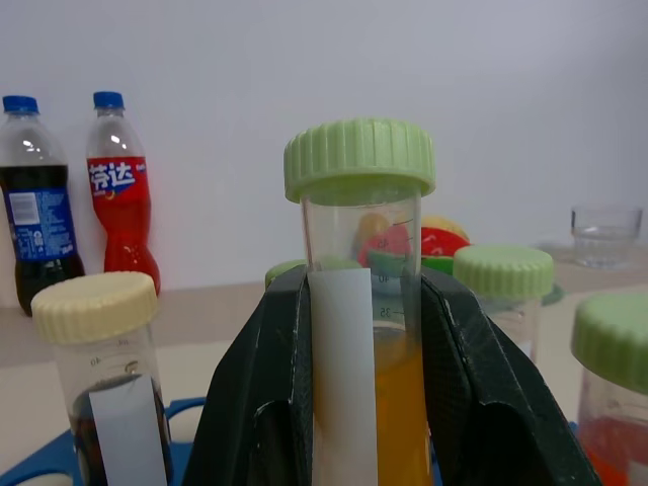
Estimate how far from the lens the point at (101, 325) is. Report lengths in centimetres. Answer in JSON. -> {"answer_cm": 12.0}
does the point at (420, 278) exceed 20 centimetres in distance from the camera
Answer in JSON. -> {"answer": false}
For the point at (19, 245) and the point at (542, 277), whose distance to the camera is larger? Answer in JSON. -> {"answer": "point at (19, 245)"}
Which one is more distant from the lens: the point at (54, 172) or the point at (329, 372)? Answer in JSON. -> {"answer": "point at (54, 172)"}
need distance the point at (542, 277) to the point at (19, 245)
Report lengths in centimetres. Answer in JSON. -> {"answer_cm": 50.5}
Under 4.1 centimetres from the camera, the point at (629, 367)? Answer in JSON. -> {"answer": false}
